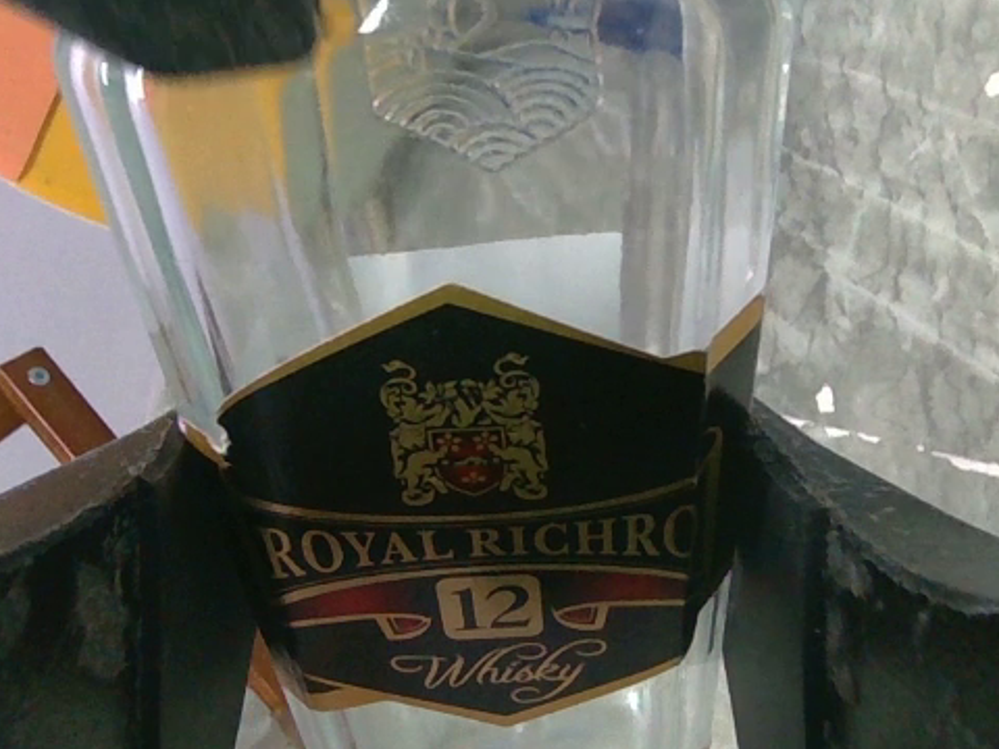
Give me the width of the black-and-gold label at (479, 454), please.
2 in

Let me check the distance from the bottle at (442, 217) to the black-and-gold label at (479, 454).
1 in

